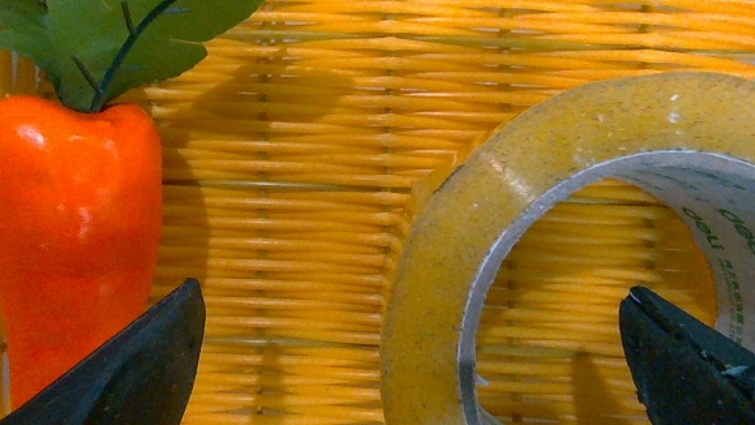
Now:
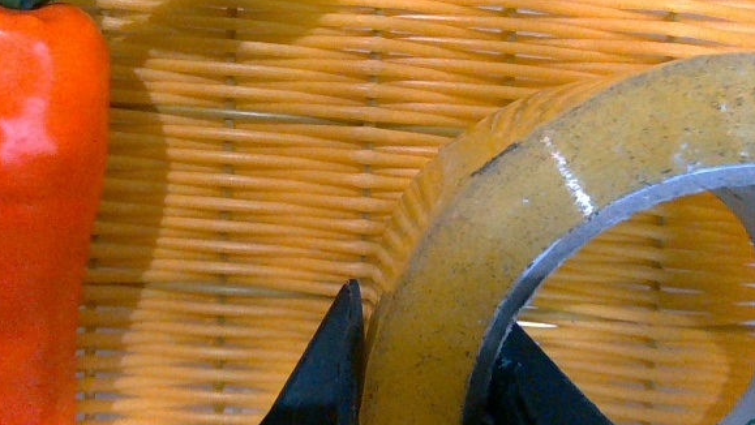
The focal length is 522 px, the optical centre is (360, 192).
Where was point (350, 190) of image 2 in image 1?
[370, 248]
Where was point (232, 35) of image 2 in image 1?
[263, 117]
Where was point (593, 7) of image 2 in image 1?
[577, 79]
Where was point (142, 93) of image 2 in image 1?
[186, 170]
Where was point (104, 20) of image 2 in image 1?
[154, 109]
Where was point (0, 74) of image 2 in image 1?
[81, 169]
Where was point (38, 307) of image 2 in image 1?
hidden
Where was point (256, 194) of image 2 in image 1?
[287, 255]
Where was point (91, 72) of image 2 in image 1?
[150, 160]
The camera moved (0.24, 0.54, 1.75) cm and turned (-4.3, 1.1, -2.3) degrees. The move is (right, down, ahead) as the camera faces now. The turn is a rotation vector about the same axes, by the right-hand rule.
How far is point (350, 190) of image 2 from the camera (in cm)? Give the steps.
In image 1: (370, 248)
Lens distortion: small
Without the rotation = (370, 248) rotated by (4.3, -1.1, 2.3) degrees = (358, 209)
Shift in y = 209 - 190 = 19 px
Pixels from centre = 209 - 192 = 17 px
Depth = (focal length * move down - pixels from centre * move ahead) / shift = (522 * 0.54 - 17 * 1.75) / 19 = (281.88 - 29.75) / 19 = 252.13 / 19 = 13.3 cm
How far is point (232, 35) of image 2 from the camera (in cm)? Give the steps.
In image 1: (263, 117)
Lens distortion: small
Without the rotation = (263, 117) rotated by (4.3, -1.1, 2.3) degrees = (255, 72)
Shift in y = 72 - 35 = 37 px
Pixels from centre = 72 - 192 = -120 px
Depth = (focal length * move down - pixels from centre * move ahead) / shift = (522 * 0.54 - (-120) * 1.75) / 37 = (281.88 - (-210)) / 37 = 491.88 / 37 = 13.3 cm
